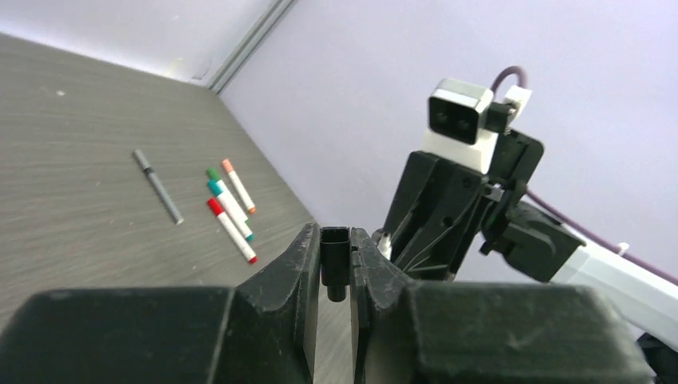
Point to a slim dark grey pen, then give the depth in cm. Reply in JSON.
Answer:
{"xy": [157, 186], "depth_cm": 47.7}

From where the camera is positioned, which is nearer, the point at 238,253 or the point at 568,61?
the point at 238,253

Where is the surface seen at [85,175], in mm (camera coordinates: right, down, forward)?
(-302, -22, 407)

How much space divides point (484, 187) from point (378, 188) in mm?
497

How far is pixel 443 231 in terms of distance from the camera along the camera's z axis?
24.9 cm

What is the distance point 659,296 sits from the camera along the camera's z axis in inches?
13.06

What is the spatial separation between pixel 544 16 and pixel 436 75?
0.211 meters

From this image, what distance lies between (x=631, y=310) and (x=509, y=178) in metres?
0.182

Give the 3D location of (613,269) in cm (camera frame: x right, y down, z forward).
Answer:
(26.5, 7.2, 32.9)

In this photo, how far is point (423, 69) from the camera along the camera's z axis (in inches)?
27.76

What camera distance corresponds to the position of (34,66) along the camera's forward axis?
0.464 meters

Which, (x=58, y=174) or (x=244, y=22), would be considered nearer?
(x=58, y=174)

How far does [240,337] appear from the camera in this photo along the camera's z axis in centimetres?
4.1

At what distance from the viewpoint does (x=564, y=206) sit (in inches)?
25.24

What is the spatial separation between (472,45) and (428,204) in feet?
1.750

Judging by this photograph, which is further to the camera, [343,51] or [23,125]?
[343,51]

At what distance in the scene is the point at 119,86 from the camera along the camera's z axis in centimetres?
57.5

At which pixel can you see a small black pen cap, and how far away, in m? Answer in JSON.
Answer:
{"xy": [334, 258], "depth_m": 0.142}

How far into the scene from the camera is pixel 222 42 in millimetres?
778
